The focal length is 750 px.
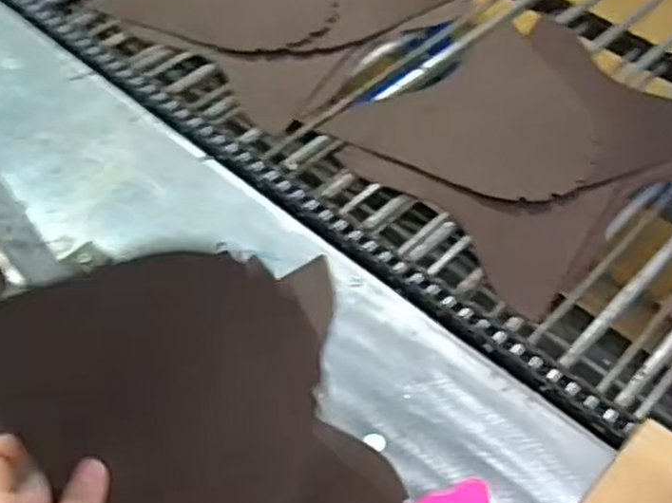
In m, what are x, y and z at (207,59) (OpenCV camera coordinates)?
(-0.129, -0.204, 0.878)

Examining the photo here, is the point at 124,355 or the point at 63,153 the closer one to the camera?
the point at 124,355

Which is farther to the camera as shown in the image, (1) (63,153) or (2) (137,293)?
(1) (63,153)

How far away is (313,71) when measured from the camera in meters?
0.836

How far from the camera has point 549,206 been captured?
0.688m

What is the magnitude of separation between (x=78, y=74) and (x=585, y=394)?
60.3 cm

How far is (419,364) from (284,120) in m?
0.338

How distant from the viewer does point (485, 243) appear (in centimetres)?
68.2

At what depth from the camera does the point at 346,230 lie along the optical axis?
27.45 inches

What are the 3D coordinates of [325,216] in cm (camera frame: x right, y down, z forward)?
(-0.5, -3.0, 71.1)

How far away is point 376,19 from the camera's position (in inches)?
35.63

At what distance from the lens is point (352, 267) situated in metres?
0.651

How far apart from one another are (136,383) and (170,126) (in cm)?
37.2

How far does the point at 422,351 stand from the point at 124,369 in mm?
216

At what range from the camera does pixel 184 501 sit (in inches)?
19.49

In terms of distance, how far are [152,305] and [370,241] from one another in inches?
9.25

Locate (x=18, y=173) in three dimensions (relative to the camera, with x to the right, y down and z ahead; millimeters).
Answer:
(-280, -67, 769)

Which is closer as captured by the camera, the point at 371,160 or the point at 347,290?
the point at 347,290

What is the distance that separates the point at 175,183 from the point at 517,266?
326mm

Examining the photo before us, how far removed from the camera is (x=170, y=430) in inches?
19.86

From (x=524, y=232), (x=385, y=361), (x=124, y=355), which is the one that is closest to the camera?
(x=124, y=355)

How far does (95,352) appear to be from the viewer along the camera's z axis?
1.591 ft

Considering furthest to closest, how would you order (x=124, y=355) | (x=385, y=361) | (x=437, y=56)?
(x=437, y=56) > (x=385, y=361) > (x=124, y=355)
